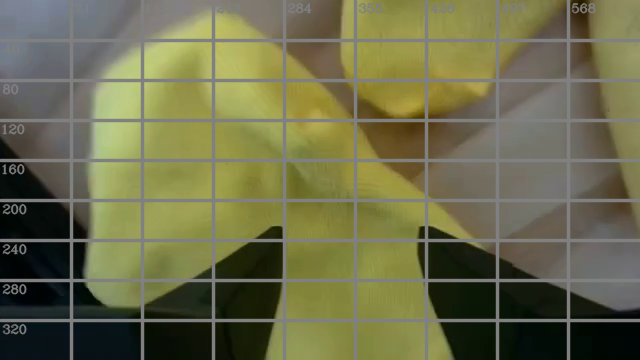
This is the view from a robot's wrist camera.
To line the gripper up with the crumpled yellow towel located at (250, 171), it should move 3.8 cm left and 1.8 cm up.
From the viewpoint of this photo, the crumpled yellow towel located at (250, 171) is 12.3 cm away.
